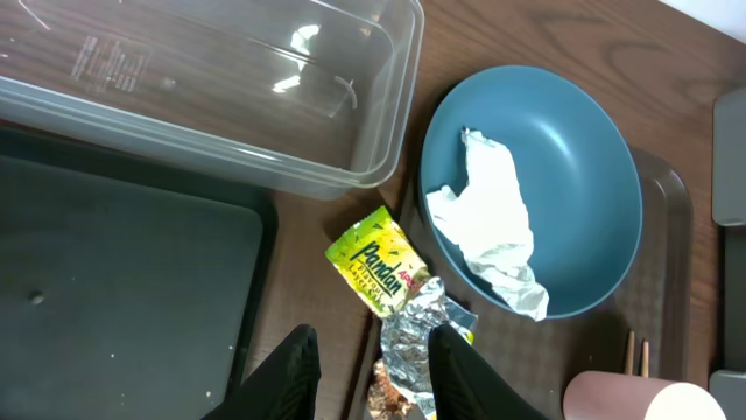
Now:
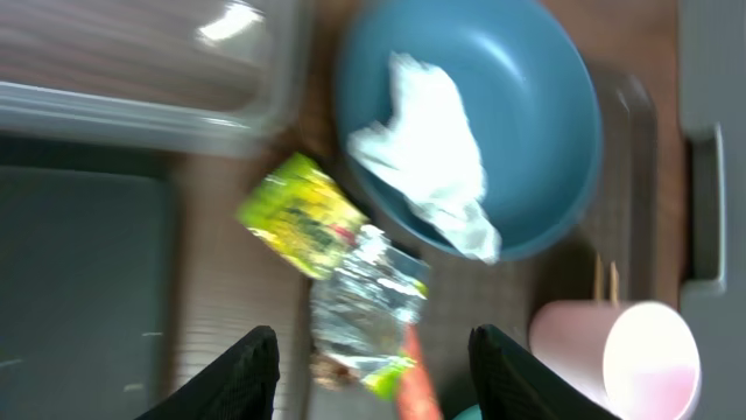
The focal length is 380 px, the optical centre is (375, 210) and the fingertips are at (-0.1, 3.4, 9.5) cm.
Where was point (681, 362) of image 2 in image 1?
out of view
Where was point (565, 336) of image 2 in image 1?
[601, 407]
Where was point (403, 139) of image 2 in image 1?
[466, 202]
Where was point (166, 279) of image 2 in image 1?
[254, 301]
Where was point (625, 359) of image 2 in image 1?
out of view
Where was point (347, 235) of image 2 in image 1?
[414, 282]
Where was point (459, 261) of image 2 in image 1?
[502, 316]
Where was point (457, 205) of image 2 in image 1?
[507, 264]
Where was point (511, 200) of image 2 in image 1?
[556, 266]
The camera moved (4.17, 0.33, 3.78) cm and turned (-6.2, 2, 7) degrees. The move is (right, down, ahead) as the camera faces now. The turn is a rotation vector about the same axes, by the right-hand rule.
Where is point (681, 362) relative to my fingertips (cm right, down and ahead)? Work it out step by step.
Same point in image 1: out of view, so can't triangulate
Depth by eye ≈ 24.3 cm
Right of the camera ≈ 19.8 cm
Down from the camera ≈ 9.8 cm
From the fingertips = (right, down, depth) − fingertips = (19.8, 9.8, 24.3) − (-0.1, 3.4, 9.5) = (19.9, 6.4, 14.8) cm
Between the fingers? no
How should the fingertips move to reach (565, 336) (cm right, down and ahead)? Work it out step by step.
Same point in image 1: (601, 407)
Lens distortion: small, but the point shifts too little to triangulate reliably
Depth by eye ≈ 26.5 cm
Right of the camera = (x − centre x) × depth / focal length = (565 − 375) × 26.5 / 380 = 13.2 cm
Down from the camera = (y − centre y) × depth / focal length = (336 − 210) × 26.5 / 380 = 8.8 cm
From the fingertips = (right, down, depth) − fingertips = (13.2, 8.8, 26.5) − (-0.1, 3.4, 9.5) = (13.3, 5.4, 17.0) cm
Between the fingers? no
